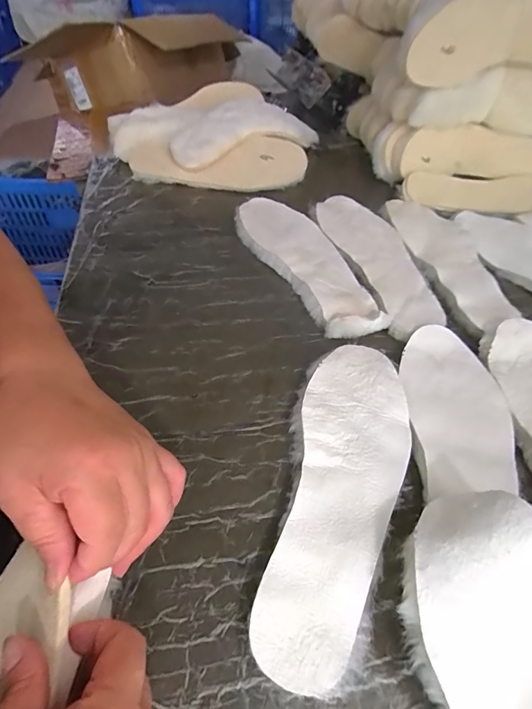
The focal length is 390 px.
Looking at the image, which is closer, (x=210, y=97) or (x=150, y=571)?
(x=150, y=571)

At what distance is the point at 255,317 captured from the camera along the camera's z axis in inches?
17.45

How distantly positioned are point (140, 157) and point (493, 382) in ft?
1.93

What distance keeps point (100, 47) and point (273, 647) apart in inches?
52.73

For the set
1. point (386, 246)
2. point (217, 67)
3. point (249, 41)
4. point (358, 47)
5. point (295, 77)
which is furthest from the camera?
point (249, 41)

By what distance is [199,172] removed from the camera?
0.61 meters

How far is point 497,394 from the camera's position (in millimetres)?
362

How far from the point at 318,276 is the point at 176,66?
99.1 centimetres

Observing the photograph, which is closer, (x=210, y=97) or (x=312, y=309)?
(x=312, y=309)

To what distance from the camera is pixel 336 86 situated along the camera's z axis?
747 millimetres

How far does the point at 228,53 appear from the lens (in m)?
1.27

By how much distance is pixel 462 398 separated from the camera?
0.36 m

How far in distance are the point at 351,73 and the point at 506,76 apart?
0.26 meters

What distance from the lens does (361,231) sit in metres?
0.53

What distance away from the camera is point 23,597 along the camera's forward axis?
22.7 cm

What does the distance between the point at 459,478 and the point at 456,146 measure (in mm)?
553

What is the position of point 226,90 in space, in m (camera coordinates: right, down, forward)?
(-0.066, -0.446, 0.661)

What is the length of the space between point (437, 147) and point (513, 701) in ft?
2.24

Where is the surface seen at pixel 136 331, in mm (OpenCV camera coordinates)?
(-137, -25, 415)

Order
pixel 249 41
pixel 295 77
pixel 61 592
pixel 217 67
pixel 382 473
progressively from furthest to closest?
pixel 249 41 > pixel 217 67 > pixel 295 77 > pixel 382 473 > pixel 61 592

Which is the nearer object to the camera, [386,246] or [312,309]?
[312,309]

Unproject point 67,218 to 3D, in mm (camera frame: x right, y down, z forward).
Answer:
(-550, -378, 1087)

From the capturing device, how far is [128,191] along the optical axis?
0.60m
